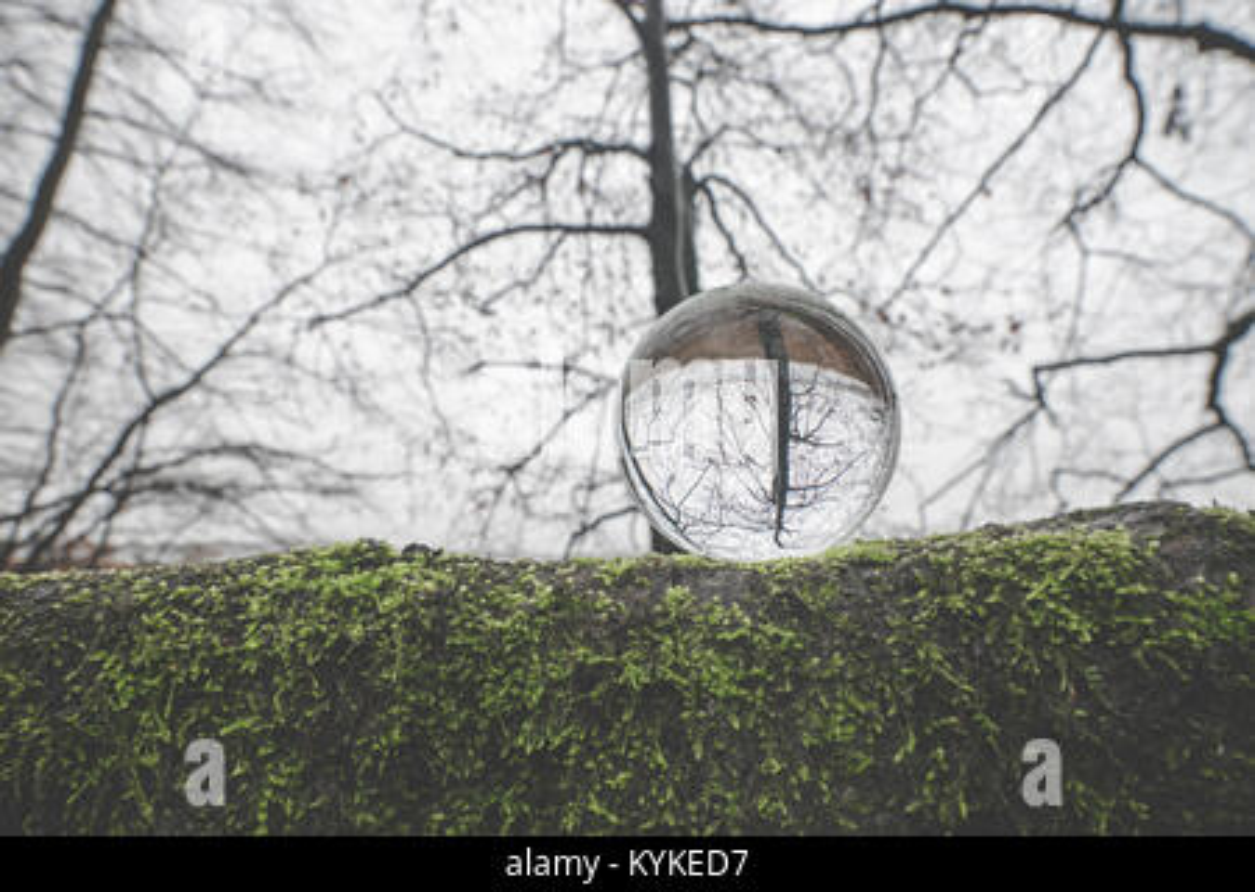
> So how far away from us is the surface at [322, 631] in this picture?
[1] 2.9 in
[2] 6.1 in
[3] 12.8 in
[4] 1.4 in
[2] 6.1 in
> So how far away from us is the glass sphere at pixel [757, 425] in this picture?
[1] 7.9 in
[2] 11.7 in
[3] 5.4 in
[1] 7.9 in
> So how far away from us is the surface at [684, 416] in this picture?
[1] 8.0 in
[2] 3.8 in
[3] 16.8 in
[1] 8.0 in
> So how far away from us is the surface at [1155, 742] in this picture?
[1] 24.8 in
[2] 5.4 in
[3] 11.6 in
[2] 5.4 in
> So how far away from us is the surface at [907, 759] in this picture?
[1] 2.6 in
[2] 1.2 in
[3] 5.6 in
[3] 5.6 in
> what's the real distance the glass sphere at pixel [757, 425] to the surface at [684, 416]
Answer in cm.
2.0 cm
